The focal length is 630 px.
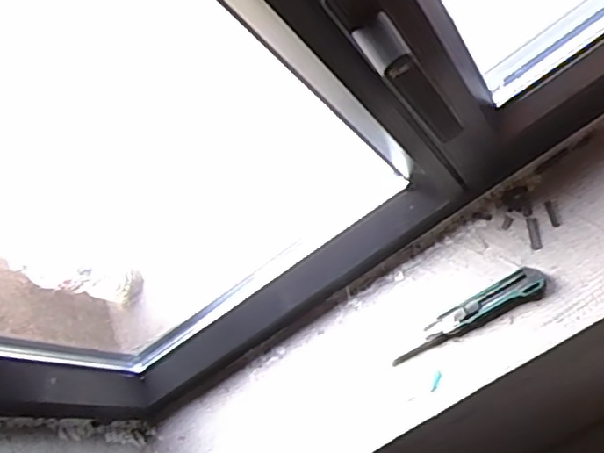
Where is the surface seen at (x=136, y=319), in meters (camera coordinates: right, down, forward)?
(-0.279, 0.158, 1.056)

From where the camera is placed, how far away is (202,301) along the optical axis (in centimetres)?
115.6

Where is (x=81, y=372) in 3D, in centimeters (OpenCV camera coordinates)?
(-29.9, 19.8, 84.7)

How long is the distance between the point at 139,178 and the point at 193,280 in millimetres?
219

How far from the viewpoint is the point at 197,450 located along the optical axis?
0.898 meters

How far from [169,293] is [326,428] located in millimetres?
399

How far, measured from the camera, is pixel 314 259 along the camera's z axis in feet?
2.741

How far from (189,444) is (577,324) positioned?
554 mm

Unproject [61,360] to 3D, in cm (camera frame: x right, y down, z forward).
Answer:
(-31.8, 17.7, 82.8)

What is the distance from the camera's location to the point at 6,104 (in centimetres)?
107.2

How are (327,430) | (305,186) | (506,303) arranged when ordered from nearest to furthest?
(506,303)
(327,430)
(305,186)

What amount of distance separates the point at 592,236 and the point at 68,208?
806 millimetres

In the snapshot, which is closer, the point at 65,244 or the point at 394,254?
the point at 394,254

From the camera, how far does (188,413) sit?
932mm

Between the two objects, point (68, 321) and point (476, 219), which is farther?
point (68, 321)

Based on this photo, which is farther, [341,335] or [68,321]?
[68,321]

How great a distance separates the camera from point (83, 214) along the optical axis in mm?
1063

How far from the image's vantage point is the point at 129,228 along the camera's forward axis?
1.060 metres

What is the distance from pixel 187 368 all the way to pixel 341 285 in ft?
0.877

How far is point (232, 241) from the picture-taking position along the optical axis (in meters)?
1.240

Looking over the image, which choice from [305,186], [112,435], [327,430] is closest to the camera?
[327,430]

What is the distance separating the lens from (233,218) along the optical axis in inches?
49.63

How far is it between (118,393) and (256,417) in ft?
0.662
